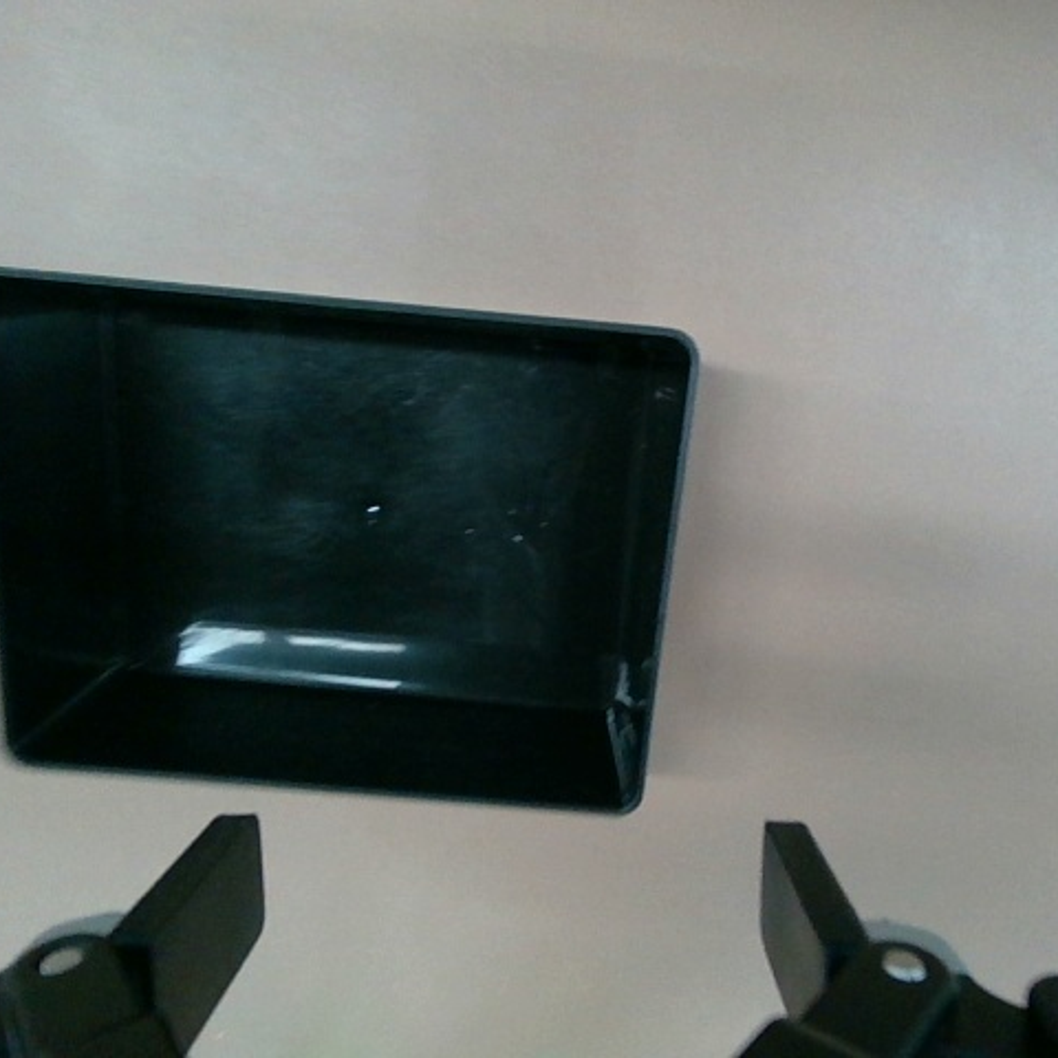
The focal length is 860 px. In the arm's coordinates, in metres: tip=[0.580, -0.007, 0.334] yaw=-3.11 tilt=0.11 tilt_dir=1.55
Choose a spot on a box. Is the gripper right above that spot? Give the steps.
Box: pixel (662, 532)
Where the gripper would land: (554, 504)
Offset right in the picture ≈ 0.056 m
Offset up in the picture ≈ -0.003 m
Picture right, in the arm's axes = (cos(yaw), sin(yaw)) = (cos(-3.11), sin(-3.11)) = (-1.000, -0.032)
Picture up, in the arm's axes = (-sin(yaw), cos(yaw)) = (0.032, -1.000)
Move = offset right × picture right + offset up × picture up = 0.056 × (-1.000, -0.032) + (-0.003) × (0.032, -1.000) = (-0.056, 0.001) m
New position = tip + move = (0.580, -0.007) + (-0.056, 0.001) = (0.524, -0.006) m
Length of the move = √((-0.056)² + 0.001²) = 0.056 m
Lined up (within 0.02 m)? 0.056 ≥ 0.02, so no
